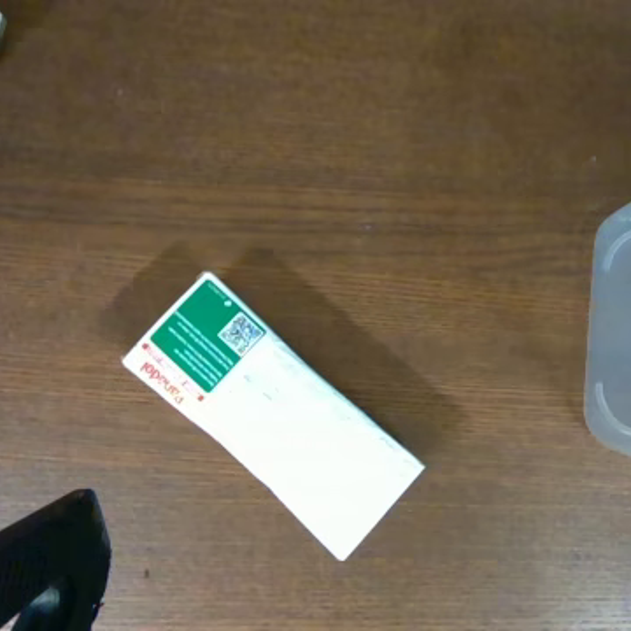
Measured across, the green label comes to 33 mm.
